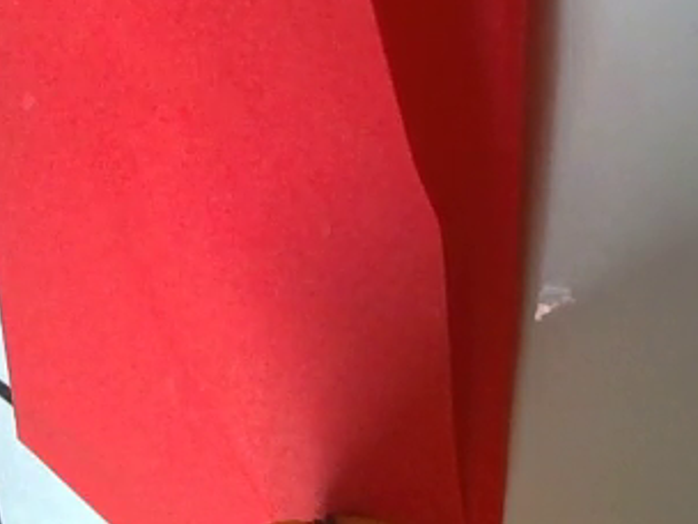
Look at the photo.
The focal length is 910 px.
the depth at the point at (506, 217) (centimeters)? 6.6 centimeters
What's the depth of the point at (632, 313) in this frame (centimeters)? 6.2 centimeters
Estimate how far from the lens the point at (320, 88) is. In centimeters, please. 7.4 centimeters
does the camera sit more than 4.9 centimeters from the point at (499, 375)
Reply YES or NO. YES
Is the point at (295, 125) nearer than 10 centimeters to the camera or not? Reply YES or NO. YES
